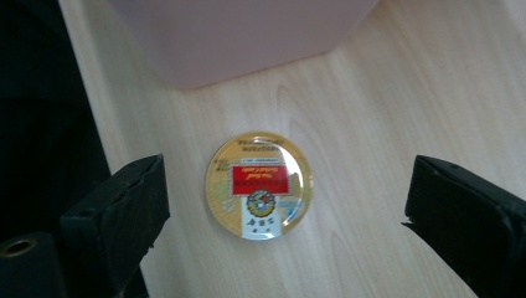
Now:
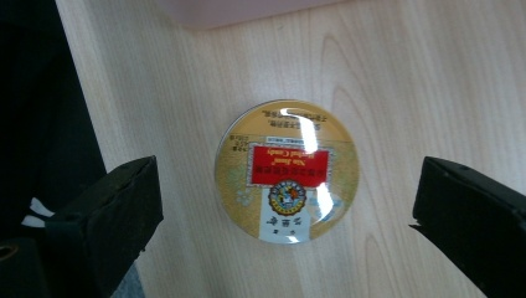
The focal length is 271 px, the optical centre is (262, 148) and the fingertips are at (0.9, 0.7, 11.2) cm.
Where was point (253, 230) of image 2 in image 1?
[237, 230]
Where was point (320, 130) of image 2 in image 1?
[280, 151]
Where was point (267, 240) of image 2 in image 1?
[249, 238]
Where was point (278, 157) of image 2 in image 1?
[251, 173]
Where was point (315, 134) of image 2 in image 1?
[277, 154]
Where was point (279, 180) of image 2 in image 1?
[254, 190]
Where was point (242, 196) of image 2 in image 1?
[227, 205]
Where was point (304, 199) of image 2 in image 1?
[274, 203]
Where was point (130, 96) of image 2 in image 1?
[137, 140]
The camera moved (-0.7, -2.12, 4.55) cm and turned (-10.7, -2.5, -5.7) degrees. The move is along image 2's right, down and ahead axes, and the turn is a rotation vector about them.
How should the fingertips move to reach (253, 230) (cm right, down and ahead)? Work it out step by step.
Match in image 1: (237, 230)
Lens distortion: small
With the camera's turn undone = (237, 230) rotated by (10.7, 2.5, 5.7) degrees = (244, 175)
Parallax in y = 175 − 230 = -55 px
Pixels from centre = 175 − 148 = 27 px
Depth = (focal length × move down − pixels from centre × move ahead) ÷ parallax = (271 × (-2.12) − 27 × 4.55) ÷ (-55) = (-574.52 − 122.85) ÷ (-55) = -697.37 ÷ (-55) = 12.7 cm
Right of the camera = (x − centre x) × depth ÷ focal length = (253 − 262) × 12.7 ÷ 271 = -0.4 cm
Down from the camera = (y − centre y) × depth ÷ focal length = (230 − 148) × 12.7 ÷ 271 = 3.8 cm
From the fingertips = (right, down, depth) − fingertips = (-0.4, 3.8, 12.7) − (0.9, 0.7, 11.2) = (-1.3, 3.1, 1.5) cm
Would closing now pinch that exact spot? no
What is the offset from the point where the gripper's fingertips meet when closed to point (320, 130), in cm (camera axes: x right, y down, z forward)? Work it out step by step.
Match in image 1: (280, 151)
Lens distortion: small
With the camera's turn undone = (280, 151) rotated by (10.7, 2.5, 5.7) degrees = (294, 102)
Parallax in y = 102 − 130 = -28 px
Pixels from centre = 102 − 148 = -46 px
Depth = (focal length × move down − pixels from centre × move ahead) ÷ parallax = (271 × (-2.12) − (-46) × 4.55) ÷ (-28) = (-574.52 − (-209.3)) ÷ (-28) = -365.22 ÷ (-28) = 13.0 cm
Right of the camera = (x − centre x) × depth ÷ focal length = (320 − 262) × 13.0 ÷ 271 = 2.8 cm
Down from the camera = (y − centre y) × depth ÷ focal length = (130 − 148) × 13.0 ÷ 271 = -0.9 cm
From the fingertips = (right, down, depth) − fingertips = (2.8, -0.9, 13.0) − (0.9, 0.7, 11.2) = (1.9, -1.6, 1.8) cm
Would closing now pinch that exact spot? no
